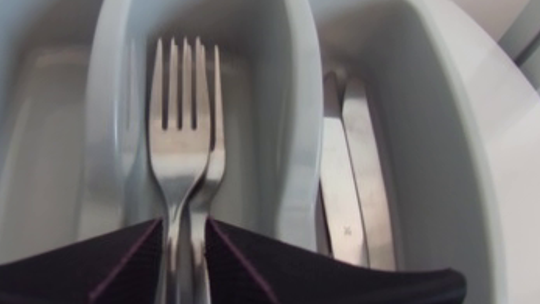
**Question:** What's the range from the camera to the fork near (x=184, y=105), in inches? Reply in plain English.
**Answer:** From the viewpoint of this photo, the fork near (x=184, y=105) is 5.2 inches away.

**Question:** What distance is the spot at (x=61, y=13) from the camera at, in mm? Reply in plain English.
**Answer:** The spot at (x=61, y=13) appears at a camera distance of 126 millimetres.

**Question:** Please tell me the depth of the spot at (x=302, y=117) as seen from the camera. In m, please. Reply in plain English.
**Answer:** The spot at (x=302, y=117) has a depth from the camera of 0.115 metres.

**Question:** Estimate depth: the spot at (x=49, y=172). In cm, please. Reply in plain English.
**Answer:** Seen from the camera, the spot at (x=49, y=172) lies at a depth of 12.4 centimetres.

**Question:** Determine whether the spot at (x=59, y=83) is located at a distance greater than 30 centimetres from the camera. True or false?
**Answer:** False.

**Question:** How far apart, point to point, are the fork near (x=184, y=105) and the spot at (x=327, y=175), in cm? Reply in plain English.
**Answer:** The Euclidean distance from the fork near (x=184, y=105) to the spot at (x=327, y=175) measures 6.9 centimetres.

